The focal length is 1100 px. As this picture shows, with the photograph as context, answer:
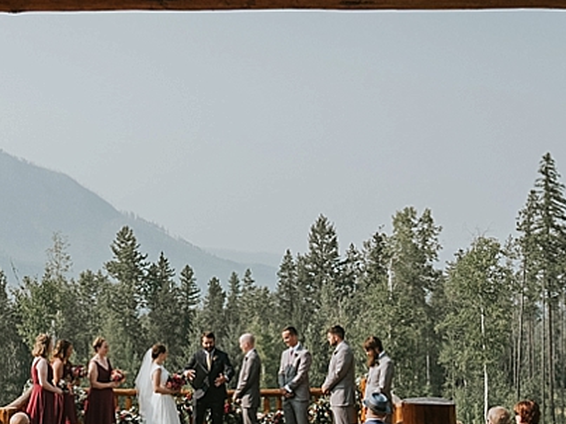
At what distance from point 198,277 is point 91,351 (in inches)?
57.6

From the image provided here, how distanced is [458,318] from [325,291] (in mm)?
1442

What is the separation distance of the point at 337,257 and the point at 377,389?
2.42 meters

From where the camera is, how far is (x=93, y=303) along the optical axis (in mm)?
11921

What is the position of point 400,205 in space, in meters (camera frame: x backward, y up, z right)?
(-11.82, 0.07, 1.24)

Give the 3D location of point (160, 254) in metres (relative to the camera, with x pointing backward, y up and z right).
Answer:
(-12.49, -0.49, -1.39)

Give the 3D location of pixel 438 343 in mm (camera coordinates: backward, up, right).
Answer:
(-11225, -1308, 1542)

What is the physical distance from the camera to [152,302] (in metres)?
12.1

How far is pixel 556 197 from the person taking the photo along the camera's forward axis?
1140cm

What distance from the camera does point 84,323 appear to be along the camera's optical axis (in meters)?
11.9

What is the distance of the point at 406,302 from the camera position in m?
11.5

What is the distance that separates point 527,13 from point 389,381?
8.58m

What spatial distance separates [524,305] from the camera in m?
11.0

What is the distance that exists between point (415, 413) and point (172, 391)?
238 inches

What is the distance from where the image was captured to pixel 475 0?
4.97 metres

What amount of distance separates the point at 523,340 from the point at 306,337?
2198mm

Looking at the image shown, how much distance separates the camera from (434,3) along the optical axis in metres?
4.97

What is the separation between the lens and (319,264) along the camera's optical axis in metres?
11.9
